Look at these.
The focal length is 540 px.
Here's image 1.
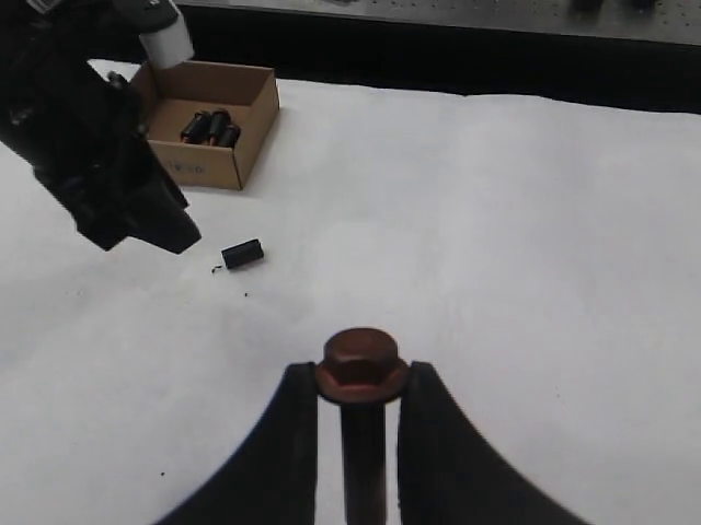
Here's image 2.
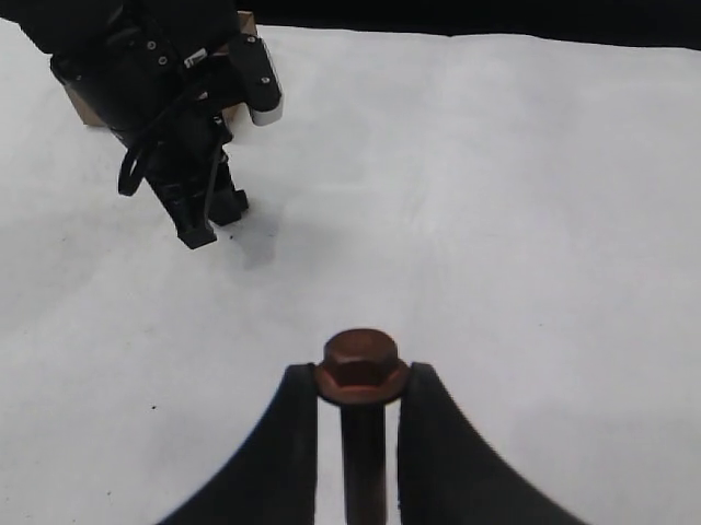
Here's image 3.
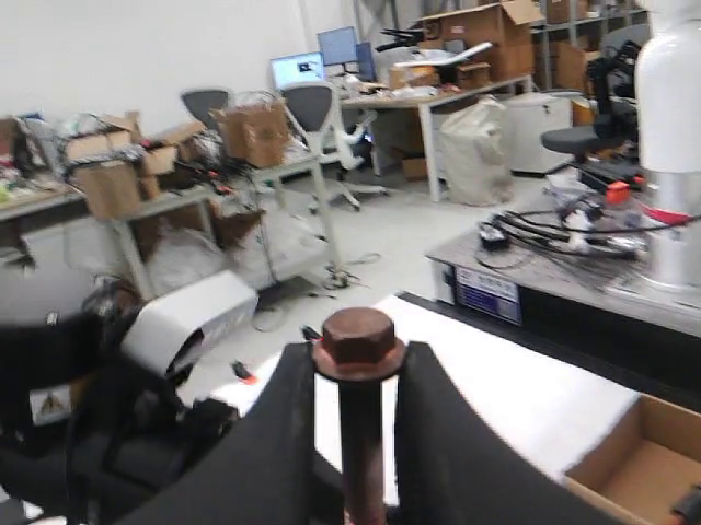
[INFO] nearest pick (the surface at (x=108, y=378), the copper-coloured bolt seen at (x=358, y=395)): copper-coloured bolt seen at (x=358, y=395)
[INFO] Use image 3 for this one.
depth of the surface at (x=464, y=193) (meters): 3.591
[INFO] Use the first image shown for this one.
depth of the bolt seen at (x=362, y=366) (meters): 0.104
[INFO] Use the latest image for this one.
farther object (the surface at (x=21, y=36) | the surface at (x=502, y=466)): surface at (x=21, y=36)
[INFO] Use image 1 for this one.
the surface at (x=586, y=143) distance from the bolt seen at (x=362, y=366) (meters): 0.563
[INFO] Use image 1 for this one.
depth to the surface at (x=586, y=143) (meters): 0.591
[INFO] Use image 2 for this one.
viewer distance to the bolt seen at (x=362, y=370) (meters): 0.105
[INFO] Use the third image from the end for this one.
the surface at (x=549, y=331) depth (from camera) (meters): 0.435
